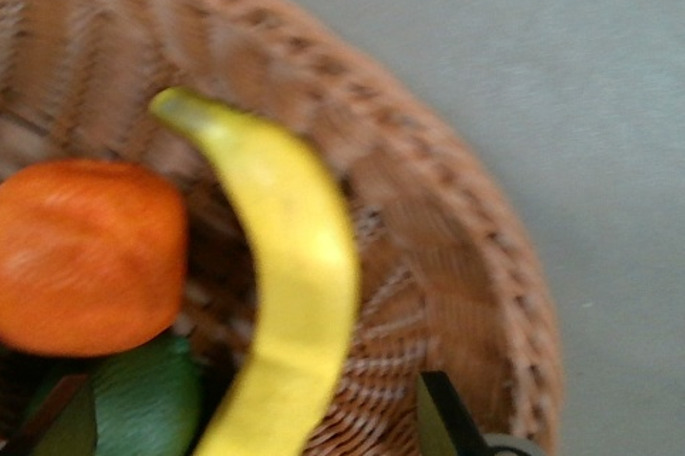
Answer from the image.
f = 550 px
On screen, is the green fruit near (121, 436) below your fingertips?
yes
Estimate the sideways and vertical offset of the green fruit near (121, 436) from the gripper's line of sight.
5.0 centimeters left / 3.3 centimeters down
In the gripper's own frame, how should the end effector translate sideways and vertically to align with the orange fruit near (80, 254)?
5.6 centimeters left / 3.7 centimeters up
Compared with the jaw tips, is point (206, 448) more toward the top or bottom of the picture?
bottom
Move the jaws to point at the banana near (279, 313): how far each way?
0.6 centimeters right / 1.1 centimeters up
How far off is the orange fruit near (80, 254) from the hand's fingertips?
6.8 centimeters
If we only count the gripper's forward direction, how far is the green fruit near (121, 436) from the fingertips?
2.7 centimeters
